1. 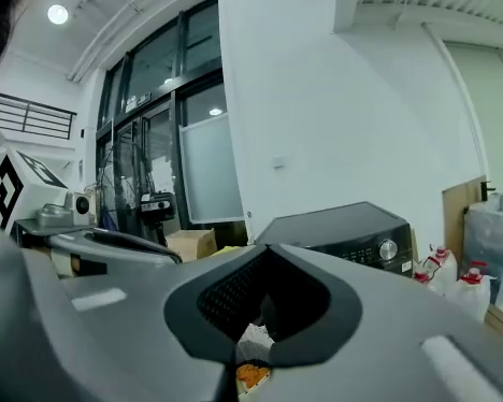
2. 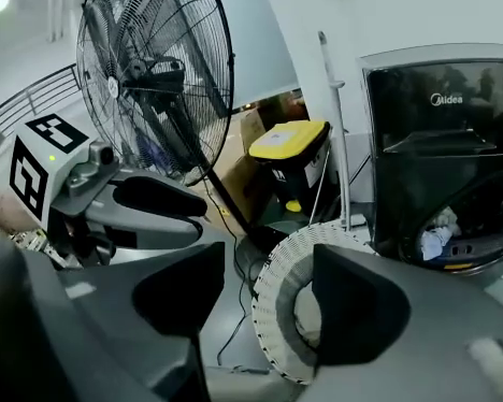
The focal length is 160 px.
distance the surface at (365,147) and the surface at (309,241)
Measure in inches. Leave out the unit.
20.8

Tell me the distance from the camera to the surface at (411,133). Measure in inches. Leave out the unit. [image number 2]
5.8

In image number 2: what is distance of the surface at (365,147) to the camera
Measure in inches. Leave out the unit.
25.5

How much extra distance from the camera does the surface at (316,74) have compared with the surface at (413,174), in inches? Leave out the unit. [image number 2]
18.6

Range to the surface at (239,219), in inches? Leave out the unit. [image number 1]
71.8

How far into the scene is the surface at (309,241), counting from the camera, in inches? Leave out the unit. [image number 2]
23.0

